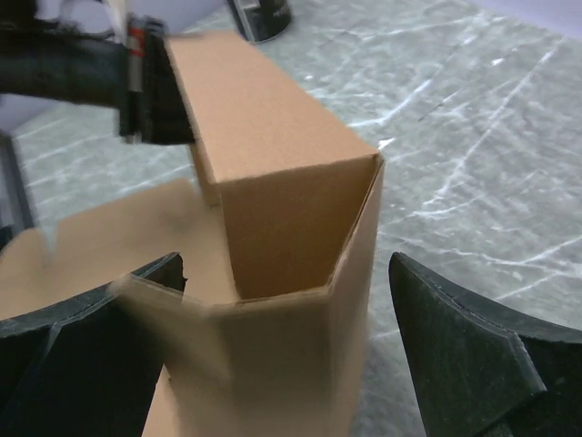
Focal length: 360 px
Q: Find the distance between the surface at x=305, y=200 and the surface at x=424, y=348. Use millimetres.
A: 62 millimeters
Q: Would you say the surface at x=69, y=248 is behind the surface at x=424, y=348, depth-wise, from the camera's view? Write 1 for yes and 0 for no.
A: 1
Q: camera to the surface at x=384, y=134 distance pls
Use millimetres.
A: 437 millimeters
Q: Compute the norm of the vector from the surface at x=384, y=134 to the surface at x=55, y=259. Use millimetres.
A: 424 millimeters
